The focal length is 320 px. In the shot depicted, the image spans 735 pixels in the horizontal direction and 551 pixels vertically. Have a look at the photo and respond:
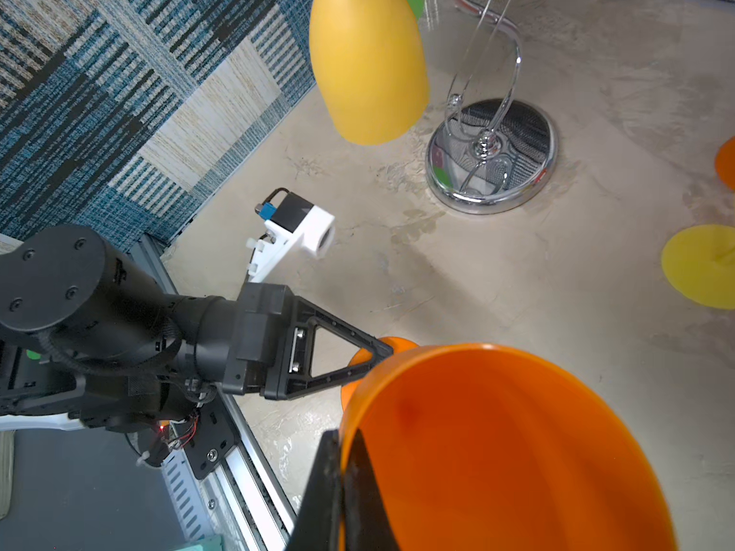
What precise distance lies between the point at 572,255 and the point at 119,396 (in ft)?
1.421

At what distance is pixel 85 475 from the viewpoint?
440 mm

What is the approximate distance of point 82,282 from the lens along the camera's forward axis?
0.151 m

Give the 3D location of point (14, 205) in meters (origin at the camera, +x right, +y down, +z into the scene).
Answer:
(-0.517, -0.096, 0.427)

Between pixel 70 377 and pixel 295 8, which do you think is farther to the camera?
pixel 295 8

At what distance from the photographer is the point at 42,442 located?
484 mm

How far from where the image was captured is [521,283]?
365 millimetres

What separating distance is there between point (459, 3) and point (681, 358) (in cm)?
33.4

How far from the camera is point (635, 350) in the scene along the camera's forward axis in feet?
1.046

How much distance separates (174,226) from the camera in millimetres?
618

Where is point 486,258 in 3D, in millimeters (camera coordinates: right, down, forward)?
(134, -19, 384)

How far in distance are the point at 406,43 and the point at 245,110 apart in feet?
1.526

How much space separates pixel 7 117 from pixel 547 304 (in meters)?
0.681

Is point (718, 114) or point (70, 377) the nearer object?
point (70, 377)

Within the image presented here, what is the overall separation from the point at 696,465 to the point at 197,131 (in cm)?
72.4

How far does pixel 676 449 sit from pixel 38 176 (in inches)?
31.08

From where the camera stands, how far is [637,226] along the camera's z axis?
0.351 meters

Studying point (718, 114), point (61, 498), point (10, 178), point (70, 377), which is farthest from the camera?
point (61, 498)

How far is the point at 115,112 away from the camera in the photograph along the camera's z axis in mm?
446

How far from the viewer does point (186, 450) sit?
403 mm

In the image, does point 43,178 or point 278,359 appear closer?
point 278,359

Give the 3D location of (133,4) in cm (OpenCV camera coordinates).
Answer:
(-30.9, -33.4, 39.4)

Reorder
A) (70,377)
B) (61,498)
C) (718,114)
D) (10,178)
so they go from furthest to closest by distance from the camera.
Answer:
(61,498)
(10,178)
(718,114)
(70,377)
